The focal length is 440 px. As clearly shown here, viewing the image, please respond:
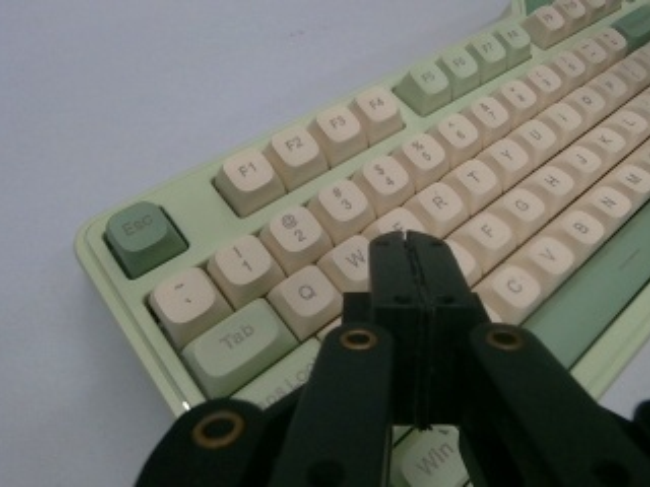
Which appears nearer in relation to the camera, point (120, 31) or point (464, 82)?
point (464, 82)

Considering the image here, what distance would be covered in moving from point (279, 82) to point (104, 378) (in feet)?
0.525

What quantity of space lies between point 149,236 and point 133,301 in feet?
0.066

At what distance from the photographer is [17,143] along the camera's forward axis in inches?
8.25

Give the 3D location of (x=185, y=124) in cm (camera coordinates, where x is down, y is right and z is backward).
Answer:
(-5.7, -6.7, -21.7)

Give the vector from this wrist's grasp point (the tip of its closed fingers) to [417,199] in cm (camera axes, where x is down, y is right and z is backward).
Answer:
(-2.2, 1.5, -4.6)

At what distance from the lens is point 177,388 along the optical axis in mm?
125

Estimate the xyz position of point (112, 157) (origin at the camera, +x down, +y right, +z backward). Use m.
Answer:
(-0.039, -0.096, -0.206)

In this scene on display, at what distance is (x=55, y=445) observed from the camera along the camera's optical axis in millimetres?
141

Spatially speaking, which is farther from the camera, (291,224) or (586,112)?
(586,112)

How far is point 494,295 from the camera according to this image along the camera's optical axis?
13.9cm

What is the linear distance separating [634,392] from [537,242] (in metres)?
0.063

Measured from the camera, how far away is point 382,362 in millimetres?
63

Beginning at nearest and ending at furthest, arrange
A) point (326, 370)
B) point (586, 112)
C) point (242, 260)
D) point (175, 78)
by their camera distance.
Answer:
point (326, 370)
point (242, 260)
point (586, 112)
point (175, 78)

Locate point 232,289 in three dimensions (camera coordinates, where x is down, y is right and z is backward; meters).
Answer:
(0.014, -0.028, -0.135)

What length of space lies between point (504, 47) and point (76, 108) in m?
0.211

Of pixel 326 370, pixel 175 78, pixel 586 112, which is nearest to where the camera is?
pixel 326 370

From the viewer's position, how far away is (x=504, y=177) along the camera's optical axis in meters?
0.168

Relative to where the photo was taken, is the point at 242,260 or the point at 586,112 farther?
the point at 586,112

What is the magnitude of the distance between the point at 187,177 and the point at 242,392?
0.080 m

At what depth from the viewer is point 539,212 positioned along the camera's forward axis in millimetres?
157

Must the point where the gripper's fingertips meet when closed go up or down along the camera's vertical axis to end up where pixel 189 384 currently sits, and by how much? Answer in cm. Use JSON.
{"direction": "down", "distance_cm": 3.3}

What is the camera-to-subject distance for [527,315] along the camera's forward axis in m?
0.139

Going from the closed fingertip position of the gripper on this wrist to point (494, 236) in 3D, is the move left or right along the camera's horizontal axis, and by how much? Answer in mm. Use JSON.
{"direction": "right", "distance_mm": 41}

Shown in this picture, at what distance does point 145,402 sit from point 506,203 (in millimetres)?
144

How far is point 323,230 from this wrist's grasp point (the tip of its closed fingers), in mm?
42

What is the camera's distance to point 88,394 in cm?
15.0
